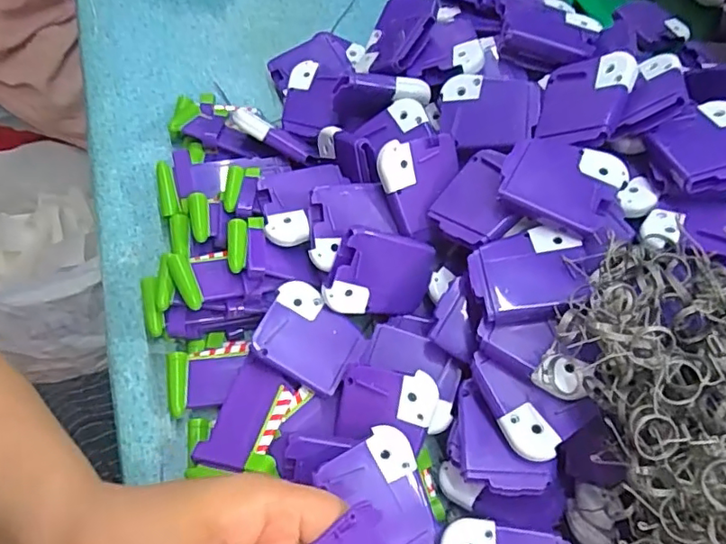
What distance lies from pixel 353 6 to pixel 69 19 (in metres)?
0.399

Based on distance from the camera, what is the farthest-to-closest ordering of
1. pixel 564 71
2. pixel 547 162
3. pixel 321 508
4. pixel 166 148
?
pixel 166 148, pixel 564 71, pixel 547 162, pixel 321 508

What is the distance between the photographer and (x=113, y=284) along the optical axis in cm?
37.1

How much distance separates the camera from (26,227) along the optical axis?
2.894 feet

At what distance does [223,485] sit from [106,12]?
45.5 cm

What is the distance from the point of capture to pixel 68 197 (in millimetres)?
880

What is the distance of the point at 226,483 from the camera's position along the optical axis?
230mm

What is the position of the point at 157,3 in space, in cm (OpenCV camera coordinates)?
(-18.5, -24.1, 50.1)

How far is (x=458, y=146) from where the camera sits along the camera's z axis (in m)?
0.355

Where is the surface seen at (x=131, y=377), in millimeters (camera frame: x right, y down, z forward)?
(-142, 65, 342)

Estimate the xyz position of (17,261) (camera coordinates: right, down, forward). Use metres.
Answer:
(-0.513, -0.015, 0.828)

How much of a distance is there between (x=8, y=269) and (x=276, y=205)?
666 millimetres

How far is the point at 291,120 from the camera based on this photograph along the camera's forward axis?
0.425m

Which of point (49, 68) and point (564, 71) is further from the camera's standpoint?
point (49, 68)

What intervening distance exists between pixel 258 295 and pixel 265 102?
0.201 meters

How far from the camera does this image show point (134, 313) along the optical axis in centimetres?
35.9

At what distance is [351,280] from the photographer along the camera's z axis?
0.324m

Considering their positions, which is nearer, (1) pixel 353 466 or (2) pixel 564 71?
(1) pixel 353 466

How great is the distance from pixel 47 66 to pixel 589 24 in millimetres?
615

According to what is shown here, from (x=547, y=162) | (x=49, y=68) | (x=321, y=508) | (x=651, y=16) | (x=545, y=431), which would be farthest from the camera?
(x=49, y=68)

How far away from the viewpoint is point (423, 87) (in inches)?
14.61

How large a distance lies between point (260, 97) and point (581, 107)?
0.253m

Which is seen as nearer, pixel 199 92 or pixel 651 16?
pixel 199 92
